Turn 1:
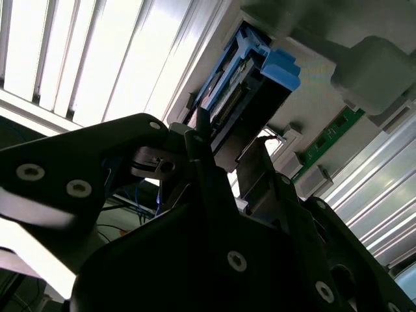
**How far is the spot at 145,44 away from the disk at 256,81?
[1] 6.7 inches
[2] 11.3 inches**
1

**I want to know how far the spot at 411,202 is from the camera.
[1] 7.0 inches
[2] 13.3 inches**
2

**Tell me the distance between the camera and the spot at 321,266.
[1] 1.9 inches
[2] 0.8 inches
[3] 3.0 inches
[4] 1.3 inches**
3

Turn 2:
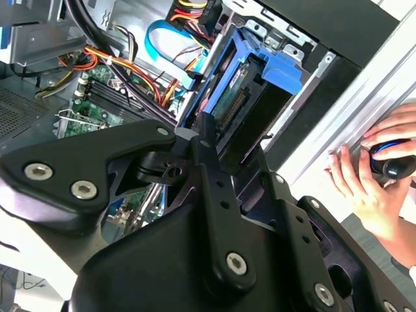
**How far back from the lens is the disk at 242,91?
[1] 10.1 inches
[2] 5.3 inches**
2

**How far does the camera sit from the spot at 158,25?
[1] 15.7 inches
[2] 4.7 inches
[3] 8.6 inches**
3

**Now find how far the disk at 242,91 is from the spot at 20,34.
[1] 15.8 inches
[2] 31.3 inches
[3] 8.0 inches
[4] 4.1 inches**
3

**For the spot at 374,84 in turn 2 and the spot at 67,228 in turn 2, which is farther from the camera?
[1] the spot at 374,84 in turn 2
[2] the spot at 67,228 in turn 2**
1

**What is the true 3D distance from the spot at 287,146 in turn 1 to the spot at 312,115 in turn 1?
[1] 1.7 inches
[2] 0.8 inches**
1

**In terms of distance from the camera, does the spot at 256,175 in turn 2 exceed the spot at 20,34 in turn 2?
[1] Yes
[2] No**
2

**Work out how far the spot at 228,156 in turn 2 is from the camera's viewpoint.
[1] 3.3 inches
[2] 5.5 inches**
2

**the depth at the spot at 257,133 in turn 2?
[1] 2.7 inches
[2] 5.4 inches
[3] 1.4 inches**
2

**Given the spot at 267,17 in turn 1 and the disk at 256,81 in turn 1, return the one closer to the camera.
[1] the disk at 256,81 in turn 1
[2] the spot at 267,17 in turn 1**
1

